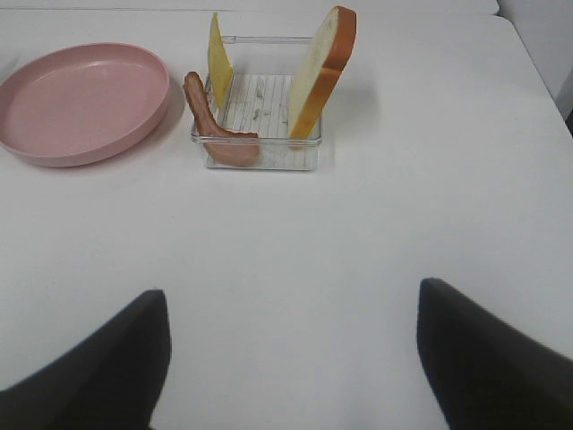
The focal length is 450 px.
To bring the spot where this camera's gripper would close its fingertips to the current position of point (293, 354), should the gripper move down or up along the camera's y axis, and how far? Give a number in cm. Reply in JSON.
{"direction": "down", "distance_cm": 9.1}

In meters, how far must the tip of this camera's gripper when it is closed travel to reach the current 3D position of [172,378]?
0.262

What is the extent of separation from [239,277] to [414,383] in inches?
6.48

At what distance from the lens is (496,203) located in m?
0.443

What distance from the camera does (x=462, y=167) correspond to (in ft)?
1.558

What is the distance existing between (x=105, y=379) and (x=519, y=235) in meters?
0.420

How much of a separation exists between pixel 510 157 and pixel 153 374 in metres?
0.472

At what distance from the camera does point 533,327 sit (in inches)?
14.27

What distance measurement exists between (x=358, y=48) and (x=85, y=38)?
15.34 inches

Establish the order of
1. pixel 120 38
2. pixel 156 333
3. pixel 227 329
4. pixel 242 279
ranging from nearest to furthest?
pixel 156 333 → pixel 227 329 → pixel 242 279 → pixel 120 38

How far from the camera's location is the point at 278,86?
0.572 meters

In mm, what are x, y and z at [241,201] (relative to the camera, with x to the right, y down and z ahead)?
(-46, 2, 453)

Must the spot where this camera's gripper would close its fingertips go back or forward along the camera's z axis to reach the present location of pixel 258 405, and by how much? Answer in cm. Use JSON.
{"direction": "forward", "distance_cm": 20.9}

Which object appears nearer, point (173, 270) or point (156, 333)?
point (156, 333)

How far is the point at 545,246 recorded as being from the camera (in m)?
0.410

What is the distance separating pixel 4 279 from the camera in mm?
401

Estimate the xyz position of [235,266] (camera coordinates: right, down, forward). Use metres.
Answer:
(-0.046, 0.061, 0.404)

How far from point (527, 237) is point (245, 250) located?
0.855 feet

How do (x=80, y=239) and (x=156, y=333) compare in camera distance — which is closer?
(x=156, y=333)

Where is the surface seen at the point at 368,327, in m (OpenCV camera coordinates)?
(0.067, 0.105, 0.365)

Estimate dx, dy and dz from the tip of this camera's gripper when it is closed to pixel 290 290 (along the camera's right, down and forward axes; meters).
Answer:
(0.003, 0.048, 0.267)

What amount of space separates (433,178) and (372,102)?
13.5cm

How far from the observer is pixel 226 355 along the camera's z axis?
0.353 meters

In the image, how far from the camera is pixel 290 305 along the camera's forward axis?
1.242 feet

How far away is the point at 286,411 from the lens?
1.071 ft

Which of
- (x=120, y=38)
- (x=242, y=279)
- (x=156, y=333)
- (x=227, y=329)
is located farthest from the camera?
(x=120, y=38)
